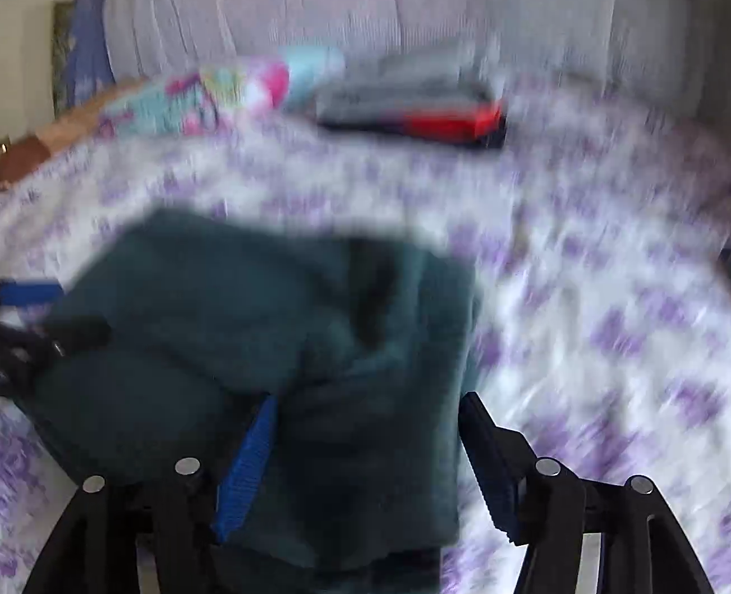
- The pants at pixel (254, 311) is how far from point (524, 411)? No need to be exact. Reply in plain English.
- As the crow flies, point (524, 411) to the pants at pixel (254, 311) is 13 centimeters.
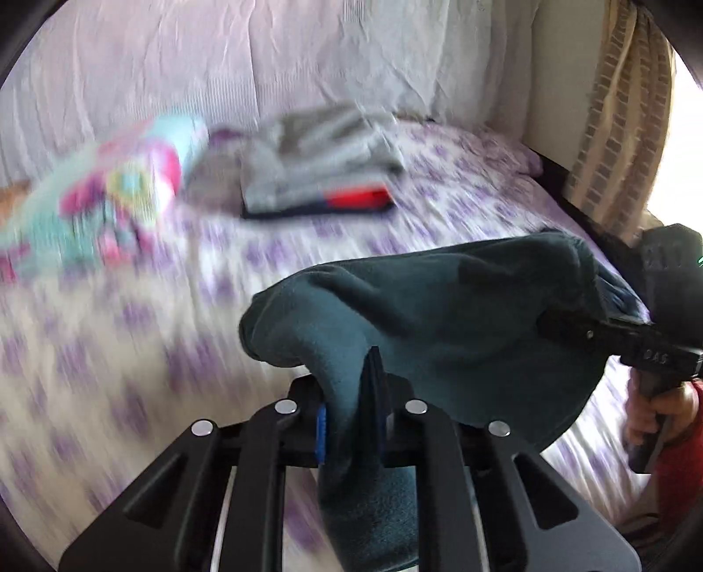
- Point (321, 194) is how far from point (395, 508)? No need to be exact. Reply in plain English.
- As the crow flies, point (395, 508) to point (321, 194) is 39 centimeters.
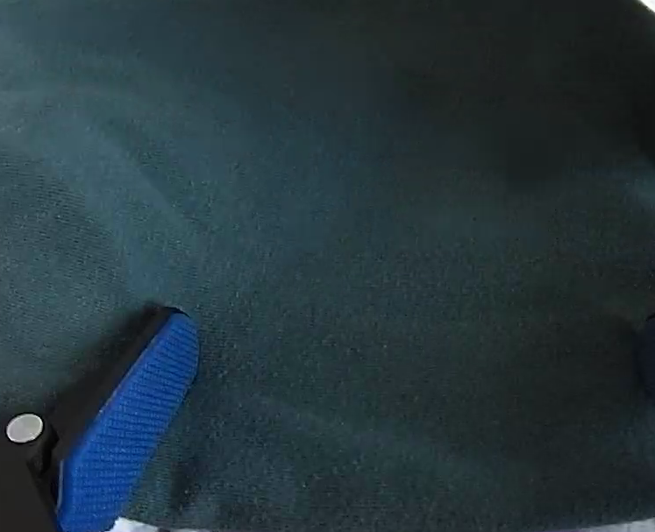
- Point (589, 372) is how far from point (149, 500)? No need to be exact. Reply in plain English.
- As the crow flies, point (149, 500) to point (589, 372) is 9 centimeters.
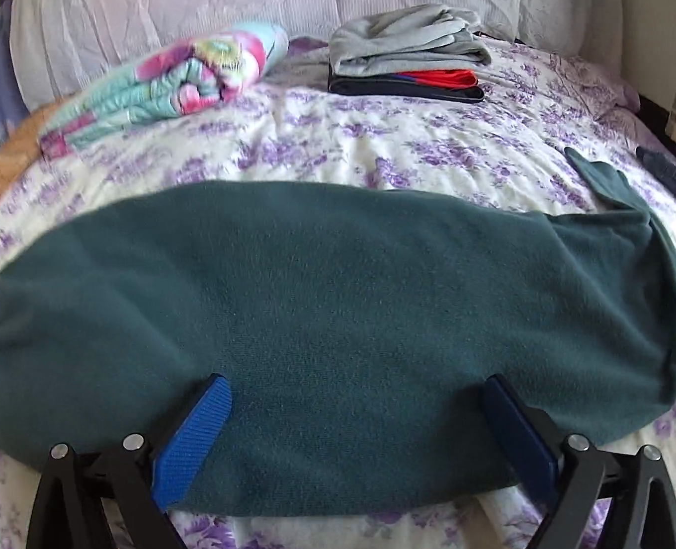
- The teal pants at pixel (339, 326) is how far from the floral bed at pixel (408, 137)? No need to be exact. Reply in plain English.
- As the crow flies, the floral bed at pixel (408, 137) to the teal pants at pixel (339, 326) is 23 centimeters.
